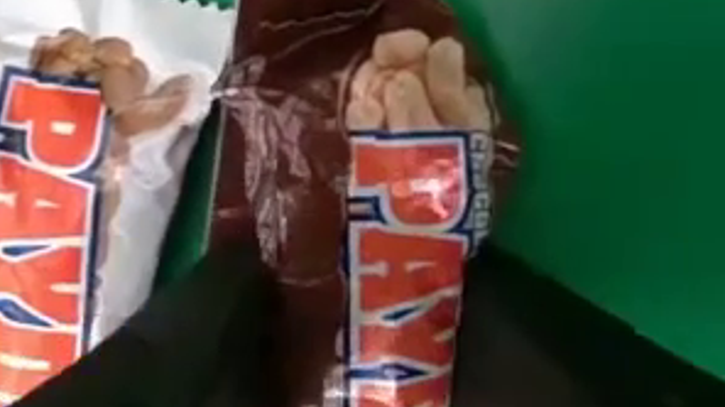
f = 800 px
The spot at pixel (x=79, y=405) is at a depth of 6.1 cm.
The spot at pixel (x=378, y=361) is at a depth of 9.4 cm.
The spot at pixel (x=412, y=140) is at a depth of 9.0 cm.
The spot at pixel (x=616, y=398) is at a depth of 6.8 cm.
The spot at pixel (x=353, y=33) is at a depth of 9.4 cm.
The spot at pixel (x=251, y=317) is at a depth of 8.7 cm.
